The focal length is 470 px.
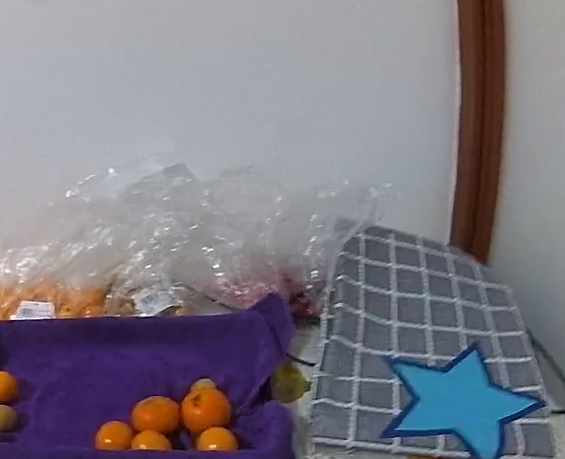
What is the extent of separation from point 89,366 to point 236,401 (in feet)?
0.57

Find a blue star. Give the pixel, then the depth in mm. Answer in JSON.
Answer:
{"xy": [433, 373], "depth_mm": 430}

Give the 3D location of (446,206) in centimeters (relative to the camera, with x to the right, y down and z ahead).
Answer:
(27.2, -4.8, 74.3)

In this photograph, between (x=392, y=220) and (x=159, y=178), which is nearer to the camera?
(x=159, y=178)

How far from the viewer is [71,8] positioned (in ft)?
1.73

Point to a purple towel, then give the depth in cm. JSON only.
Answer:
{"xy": [93, 373], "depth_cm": 44.5}

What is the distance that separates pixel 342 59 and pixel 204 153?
23.9 centimetres

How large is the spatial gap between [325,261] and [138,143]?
0.30 meters

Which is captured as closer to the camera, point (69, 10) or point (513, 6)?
point (69, 10)

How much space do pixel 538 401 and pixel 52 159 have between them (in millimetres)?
648

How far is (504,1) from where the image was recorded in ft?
1.95

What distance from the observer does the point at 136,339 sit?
487 mm

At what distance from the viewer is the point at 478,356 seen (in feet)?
1.47

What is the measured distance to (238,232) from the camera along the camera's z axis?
55.2cm

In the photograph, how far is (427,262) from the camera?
56.8 cm

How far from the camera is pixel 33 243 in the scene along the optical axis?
564 millimetres

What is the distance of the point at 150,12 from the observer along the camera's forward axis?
55.8 centimetres

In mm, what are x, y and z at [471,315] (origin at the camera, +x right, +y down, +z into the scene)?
(220, 88, 501)

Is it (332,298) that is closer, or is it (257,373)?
(257,373)
